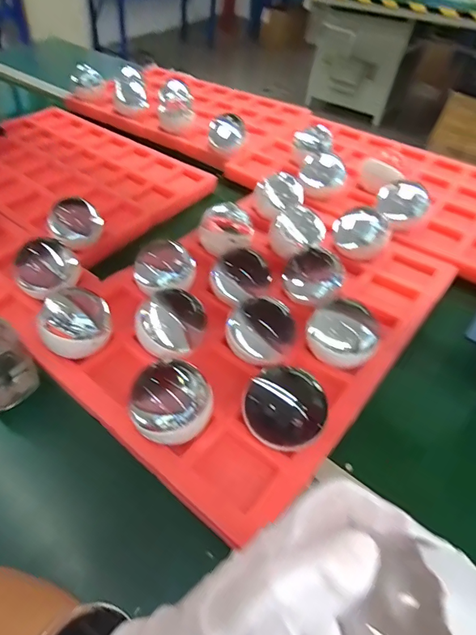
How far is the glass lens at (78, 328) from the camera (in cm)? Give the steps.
Edge pixels: (36, 323), (112, 323)
Actual size ≈ 8.2 cm
Apparent size = 112 - 36 = 76 px
Focal length ≈ 410 px
Distance from the camera = focal length · actual size / apparent size = 410 · 8.2 / 76 = 44.2 cm
